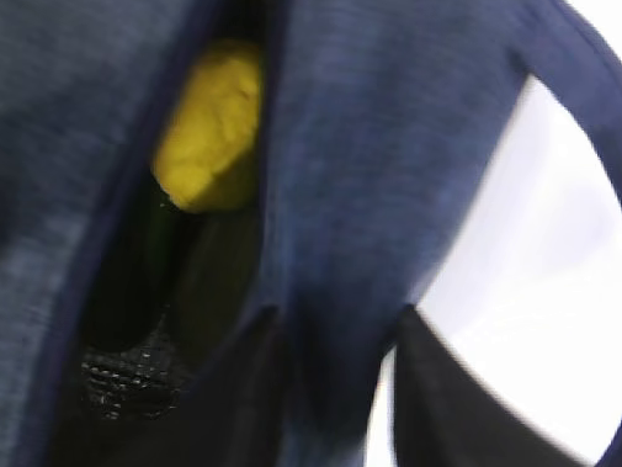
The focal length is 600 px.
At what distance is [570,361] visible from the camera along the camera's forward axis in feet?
1.160

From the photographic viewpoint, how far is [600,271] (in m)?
0.353

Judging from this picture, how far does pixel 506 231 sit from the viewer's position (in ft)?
1.127

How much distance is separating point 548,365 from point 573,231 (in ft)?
0.263

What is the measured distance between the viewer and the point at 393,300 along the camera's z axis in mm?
134

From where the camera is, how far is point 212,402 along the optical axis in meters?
0.084

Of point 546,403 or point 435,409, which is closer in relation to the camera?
point 435,409

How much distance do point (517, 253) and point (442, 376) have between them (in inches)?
10.81

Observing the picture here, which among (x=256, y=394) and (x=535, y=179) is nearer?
(x=256, y=394)

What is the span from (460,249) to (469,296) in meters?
0.028

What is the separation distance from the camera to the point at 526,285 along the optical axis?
347mm

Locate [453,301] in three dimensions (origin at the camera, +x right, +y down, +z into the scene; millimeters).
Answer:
(82, 39, 342)

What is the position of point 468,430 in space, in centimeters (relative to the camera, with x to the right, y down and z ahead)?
(2.0, 2.5, 7.6)

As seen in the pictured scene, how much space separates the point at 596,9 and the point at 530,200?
117 millimetres

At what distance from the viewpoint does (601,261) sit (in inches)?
13.88

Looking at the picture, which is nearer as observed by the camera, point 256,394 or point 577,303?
point 256,394

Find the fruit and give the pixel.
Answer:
[208,127]

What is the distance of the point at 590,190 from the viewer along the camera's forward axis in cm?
34.9
